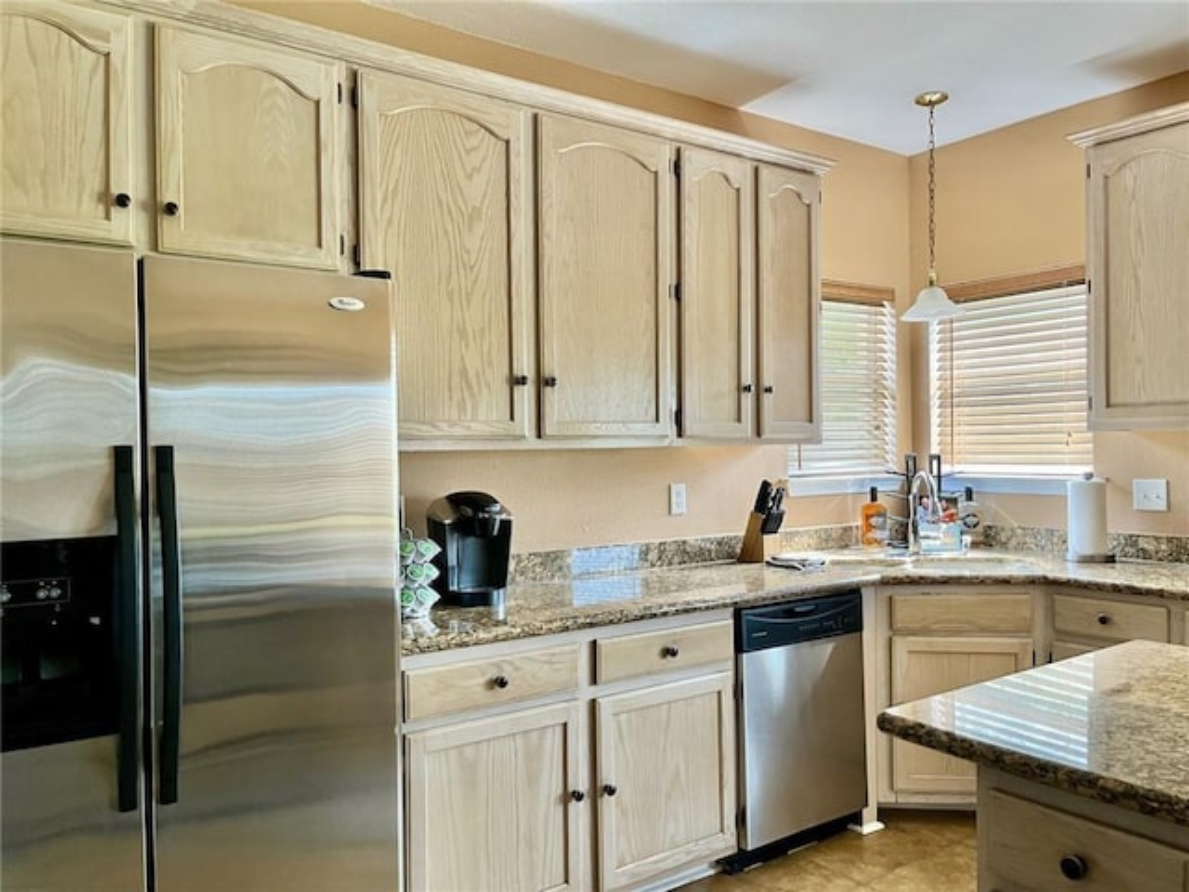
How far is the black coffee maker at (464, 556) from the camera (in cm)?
250.2
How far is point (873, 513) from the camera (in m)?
3.762
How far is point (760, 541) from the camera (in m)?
3.357
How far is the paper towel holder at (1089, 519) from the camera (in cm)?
323.2
